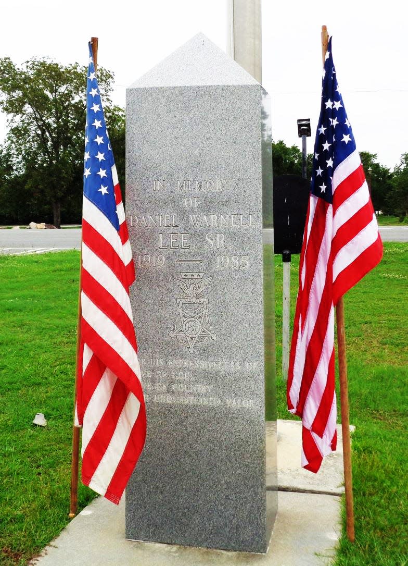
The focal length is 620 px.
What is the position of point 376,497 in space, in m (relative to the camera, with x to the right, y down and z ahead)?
(1.09, 1.35, 3.94)

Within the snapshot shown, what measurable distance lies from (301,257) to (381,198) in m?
59.9

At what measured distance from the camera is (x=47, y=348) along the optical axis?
26.2 feet

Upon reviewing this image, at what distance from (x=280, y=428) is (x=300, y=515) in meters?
1.48

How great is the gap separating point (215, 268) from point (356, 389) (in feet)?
11.1

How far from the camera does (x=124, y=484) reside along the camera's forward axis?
3.42 m

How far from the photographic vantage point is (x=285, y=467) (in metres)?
4.49

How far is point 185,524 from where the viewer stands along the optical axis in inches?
140

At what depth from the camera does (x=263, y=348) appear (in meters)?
3.35

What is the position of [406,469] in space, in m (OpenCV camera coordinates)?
(1.42, 1.30, 4.36)

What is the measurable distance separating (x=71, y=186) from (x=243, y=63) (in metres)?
42.3

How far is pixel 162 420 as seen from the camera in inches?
140

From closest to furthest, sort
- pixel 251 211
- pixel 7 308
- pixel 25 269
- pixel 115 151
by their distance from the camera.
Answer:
pixel 251 211 → pixel 7 308 → pixel 25 269 → pixel 115 151

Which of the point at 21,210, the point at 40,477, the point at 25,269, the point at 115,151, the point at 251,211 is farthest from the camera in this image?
the point at 21,210

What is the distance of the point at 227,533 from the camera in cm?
350

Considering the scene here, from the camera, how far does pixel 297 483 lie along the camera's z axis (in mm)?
4207

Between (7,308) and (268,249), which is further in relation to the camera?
(7,308)

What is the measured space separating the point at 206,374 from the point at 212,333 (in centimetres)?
23

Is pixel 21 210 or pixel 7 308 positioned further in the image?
pixel 21 210

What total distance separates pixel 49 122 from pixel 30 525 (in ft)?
139

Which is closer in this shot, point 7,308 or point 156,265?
point 156,265

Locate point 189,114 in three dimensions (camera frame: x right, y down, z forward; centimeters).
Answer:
(-8, -90, 335)

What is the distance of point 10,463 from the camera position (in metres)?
4.70
